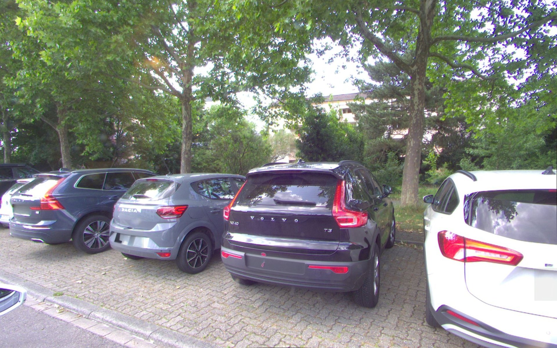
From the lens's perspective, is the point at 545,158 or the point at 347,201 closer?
the point at 347,201

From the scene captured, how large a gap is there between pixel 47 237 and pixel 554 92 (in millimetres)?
13773

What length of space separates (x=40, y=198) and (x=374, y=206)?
218 inches

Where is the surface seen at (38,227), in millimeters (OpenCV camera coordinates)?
(-4255, 819, 5043)

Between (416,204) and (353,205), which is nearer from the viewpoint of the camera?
(353,205)

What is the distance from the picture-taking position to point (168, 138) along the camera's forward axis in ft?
79.0

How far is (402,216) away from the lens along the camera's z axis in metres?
8.14

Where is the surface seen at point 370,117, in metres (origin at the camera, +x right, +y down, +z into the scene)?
(7.79, -5.08, 24.37)

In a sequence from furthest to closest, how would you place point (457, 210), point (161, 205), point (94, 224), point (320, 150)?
point (320, 150)
point (94, 224)
point (161, 205)
point (457, 210)

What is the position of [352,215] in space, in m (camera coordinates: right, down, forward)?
(0.73, 0.34, 2.83)

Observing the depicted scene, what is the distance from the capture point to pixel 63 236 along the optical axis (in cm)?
521

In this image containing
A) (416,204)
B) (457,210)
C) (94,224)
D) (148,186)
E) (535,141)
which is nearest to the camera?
(457,210)

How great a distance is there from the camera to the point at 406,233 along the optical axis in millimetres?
6552

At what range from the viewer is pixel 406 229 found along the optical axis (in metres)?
6.81

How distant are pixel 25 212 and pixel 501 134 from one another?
18269mm

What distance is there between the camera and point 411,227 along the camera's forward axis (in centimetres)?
695

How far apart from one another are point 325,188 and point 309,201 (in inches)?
11.3

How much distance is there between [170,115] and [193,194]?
1522 centimetres

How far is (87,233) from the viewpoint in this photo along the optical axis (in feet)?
18.3

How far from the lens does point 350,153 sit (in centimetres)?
1526

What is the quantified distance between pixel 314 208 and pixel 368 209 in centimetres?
59

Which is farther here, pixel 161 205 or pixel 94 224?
pixel 94 224

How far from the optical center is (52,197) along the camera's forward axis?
205 inches
